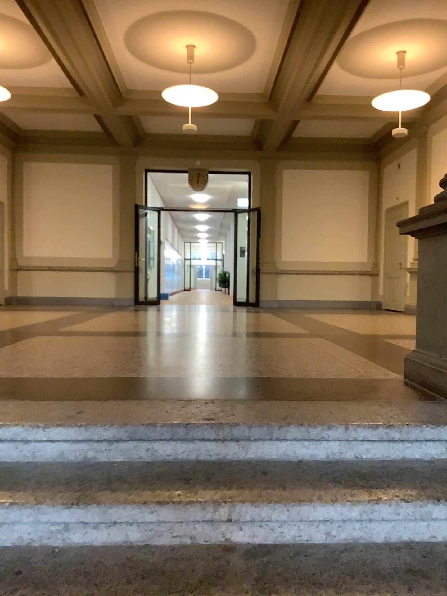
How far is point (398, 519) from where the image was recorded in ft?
5.36

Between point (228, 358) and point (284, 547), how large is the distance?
5.87 feet

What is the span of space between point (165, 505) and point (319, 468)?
0.60m

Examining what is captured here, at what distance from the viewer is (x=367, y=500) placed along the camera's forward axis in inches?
64.3

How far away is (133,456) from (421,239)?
176cm

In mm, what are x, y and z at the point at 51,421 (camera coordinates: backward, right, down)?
(-1933, -666, 505)

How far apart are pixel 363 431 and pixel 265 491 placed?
1.72 feet

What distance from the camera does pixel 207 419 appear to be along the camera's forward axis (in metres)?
1.97

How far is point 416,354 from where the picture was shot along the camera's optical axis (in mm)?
2615

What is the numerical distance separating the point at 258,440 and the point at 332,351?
1.81 m

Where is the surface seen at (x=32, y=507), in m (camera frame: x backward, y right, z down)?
(-1.59, -0.61, 0.69)

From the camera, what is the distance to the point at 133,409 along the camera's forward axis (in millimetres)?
2078

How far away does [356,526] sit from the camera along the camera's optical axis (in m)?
1.63

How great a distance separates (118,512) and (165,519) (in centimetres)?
15

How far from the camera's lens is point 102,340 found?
4.04 meters

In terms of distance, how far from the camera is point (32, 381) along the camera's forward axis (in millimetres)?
2600

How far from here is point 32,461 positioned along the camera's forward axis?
187cm

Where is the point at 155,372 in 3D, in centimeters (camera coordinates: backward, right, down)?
(-288, -38, 47)
